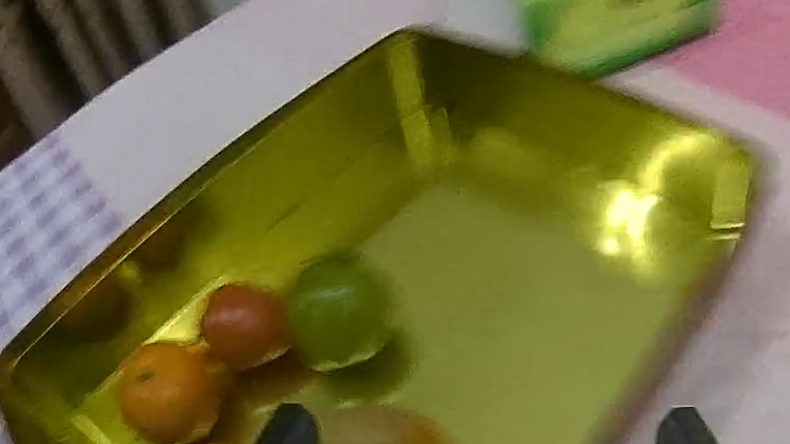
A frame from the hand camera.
the green tomato @ (x=340, y=297) width	3.6 cm
the gold tin tray/the red tomato @ (x=243, y=325) farther from lens	the gold tin tray
